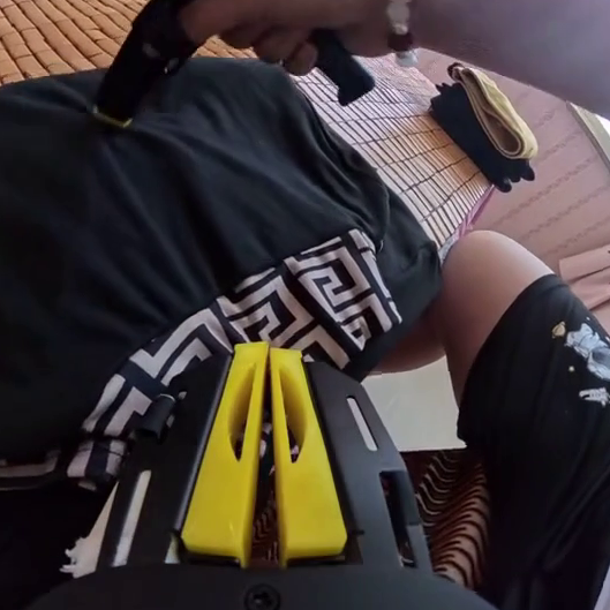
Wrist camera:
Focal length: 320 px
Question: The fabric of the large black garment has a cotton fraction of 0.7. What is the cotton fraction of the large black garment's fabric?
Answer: The cotton fraction of its fabric is 0.7.

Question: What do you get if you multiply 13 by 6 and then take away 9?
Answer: Sixty-nine

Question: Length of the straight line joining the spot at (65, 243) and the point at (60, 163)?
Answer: 6.5 cm.

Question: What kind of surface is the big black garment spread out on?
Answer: It is lying on a slatted mat that looks like bamboo or wood.

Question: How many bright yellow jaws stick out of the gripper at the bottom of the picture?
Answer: Two jaws

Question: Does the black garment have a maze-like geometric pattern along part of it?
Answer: Yes, a band of it has a black and pale maze-like pattern.

